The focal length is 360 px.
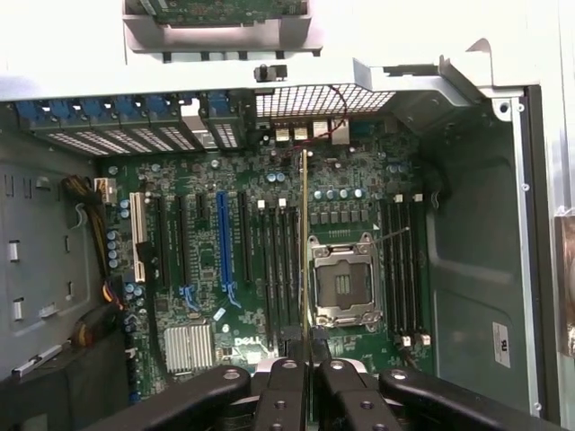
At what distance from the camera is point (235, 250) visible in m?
0.358

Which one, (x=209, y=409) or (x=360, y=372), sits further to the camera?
(x=360, y=372)

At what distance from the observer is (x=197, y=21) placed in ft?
1.134

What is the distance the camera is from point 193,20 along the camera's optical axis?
34.4cm

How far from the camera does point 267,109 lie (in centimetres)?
30.3

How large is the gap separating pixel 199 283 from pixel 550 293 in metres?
0.288

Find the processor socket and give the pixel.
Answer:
[343,283]

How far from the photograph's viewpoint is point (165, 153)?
1.163ft

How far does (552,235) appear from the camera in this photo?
0.220m

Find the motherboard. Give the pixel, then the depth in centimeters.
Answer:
[207,270], 35.7 centimeters

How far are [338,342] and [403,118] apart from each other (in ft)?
0.747

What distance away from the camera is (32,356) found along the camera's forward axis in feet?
0.787

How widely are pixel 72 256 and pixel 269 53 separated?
0.281 meters

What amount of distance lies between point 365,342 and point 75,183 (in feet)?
1.010

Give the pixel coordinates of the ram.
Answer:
[305,233]

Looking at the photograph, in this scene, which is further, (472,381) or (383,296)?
(383,296)

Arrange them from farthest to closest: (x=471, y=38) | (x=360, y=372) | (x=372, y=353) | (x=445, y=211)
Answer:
(x=471, y=38), (x=372, y=353), (x=445, y=211), (x=360, y=372)

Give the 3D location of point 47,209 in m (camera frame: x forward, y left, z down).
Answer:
(0.268, 0.184, -0.008)

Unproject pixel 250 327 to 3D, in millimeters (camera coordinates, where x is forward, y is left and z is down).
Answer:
(359, 37, 109)

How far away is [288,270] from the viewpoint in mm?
360
